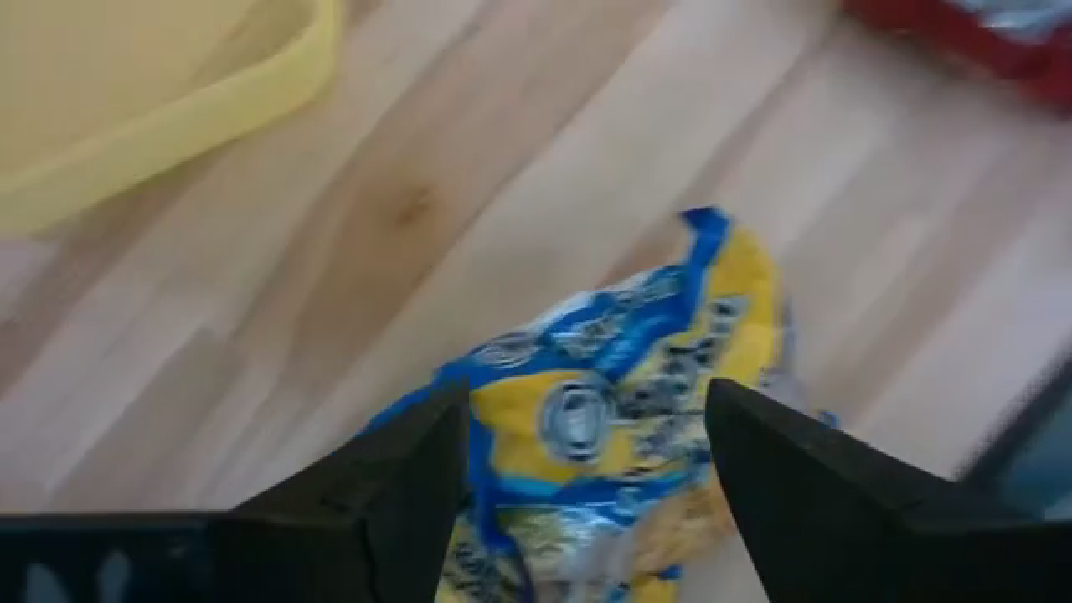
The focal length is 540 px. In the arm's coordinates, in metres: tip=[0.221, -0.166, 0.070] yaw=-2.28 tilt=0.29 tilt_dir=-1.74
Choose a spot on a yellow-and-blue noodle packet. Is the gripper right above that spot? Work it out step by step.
Yellow-and-blue noodle packet: pixel (628, 402)
Spot straight below the gripper: (563, 371)
Gap right in the image ≈ 0.016 m
Gap up in the image ≈ -0.009 m
Image right, in the arm's axes = (cos(yaw), sin(yaw)) = (cos(-2.28), sin(-2.28)) = (-0.651, -0.759)
Image up, in the arm's axes = (-sin(yaw), cos(yaw)) = (0.759, -0.651)
Move = gap right × image right + gap up × image up = 0.016 × (-0.651, -0.759) + (-0.009) × (0.759, -0.651) = (-0.017, -0.006) m
Target = tip + move = (0.221, -0.166) + (-0.017, -0.006) = (0.204, -0.172) m
Length of the move = √((-0.017)² + (-0.006)²) = 0.018 m
Lined up (within 0.02 m)? 0.018 < 0.02, so yes
